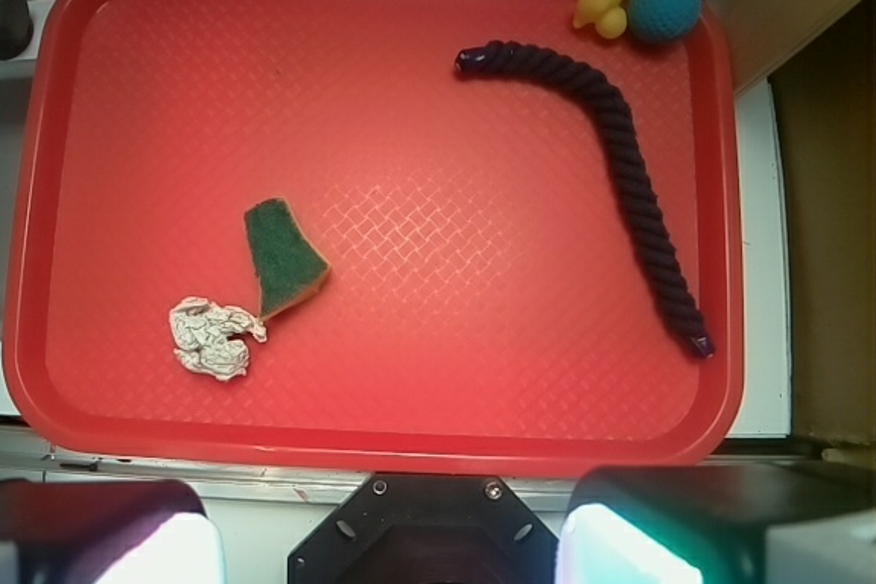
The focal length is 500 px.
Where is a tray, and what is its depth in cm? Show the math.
Position in the image: (364, 417)
Opposite edges: (17, 219), (736, 219)
Apparent span = 736 - 17 = 719 px
Physical span ~ 40.5 cm
Depth = focal length * physical span / apparent span = 500 * 40.5 / 719 = 28.2 cm
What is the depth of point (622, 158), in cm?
27.3
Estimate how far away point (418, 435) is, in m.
0.276
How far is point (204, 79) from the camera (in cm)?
29.2
